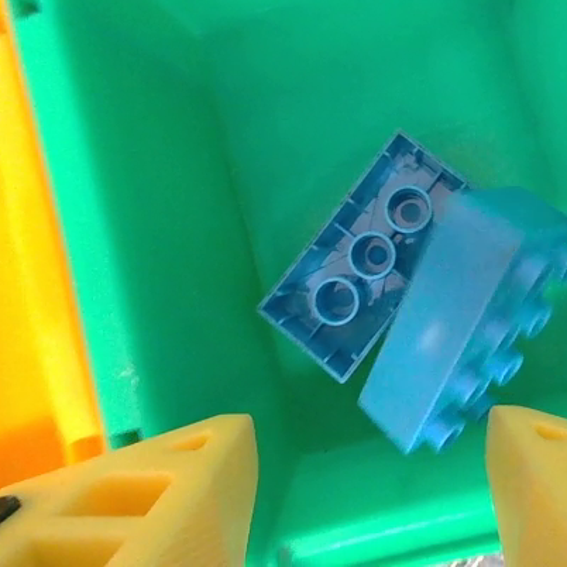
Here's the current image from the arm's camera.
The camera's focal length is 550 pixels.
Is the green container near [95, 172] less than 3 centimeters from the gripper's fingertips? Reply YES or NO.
NO.
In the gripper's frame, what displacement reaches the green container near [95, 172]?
Left by 5.2 centimeters, up by 3.7 centimeters, forward by 3.0 centimeters.
